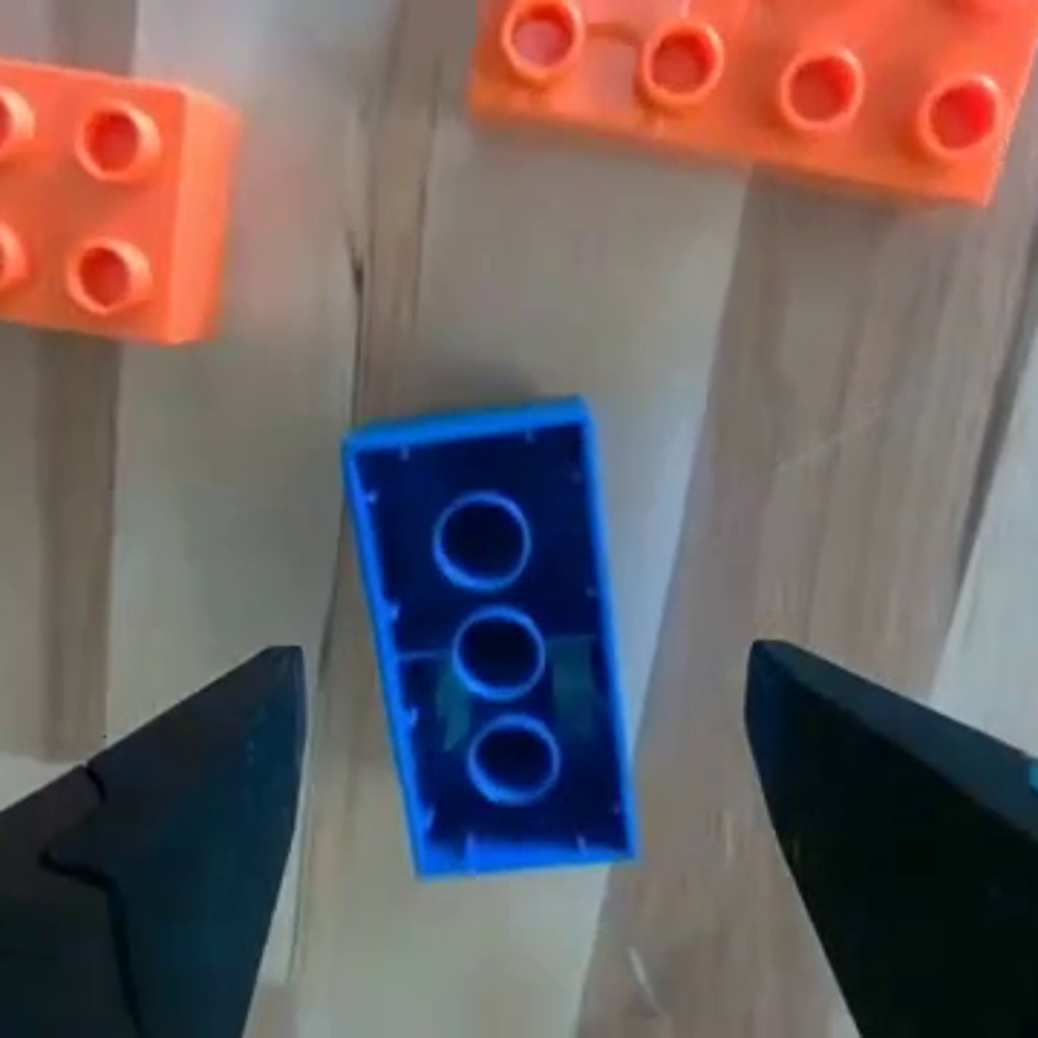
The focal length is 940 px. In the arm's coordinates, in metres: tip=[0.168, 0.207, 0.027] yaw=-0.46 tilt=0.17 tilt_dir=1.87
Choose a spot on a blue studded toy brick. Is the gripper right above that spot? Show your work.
Blue studded toy brick: at (471, 485)
Where the gripper would land: (541, 635)
Error right in the picture ≈ -0.010 m
Error up in the picture ≈ 0.020 m
Picture right, in the arm's axes = (cos(yaw), sin(yaw)) = (cos(-0.46), sin(-0.46)) = (0.896, -0.444)
Picture up, in the arm's axes = (-sin(yaw), cos(yaw)) = (0.444, 0.896)
Move = error right × picture right + error up × picture up = -0.010 × (0.896, -0.444) + 0.020 × (0.444, 0.896) = (0.000, 0.022) m
Goal = tip + move = (0.168, 0.207) + (0.000, 0.022) = (0.168, 0.229) m
Distance to move = √(0.000² + 0.022²) = 0.022 m
Lined up (within 0.02 m)? 0.022 ≥ 0.02, so no
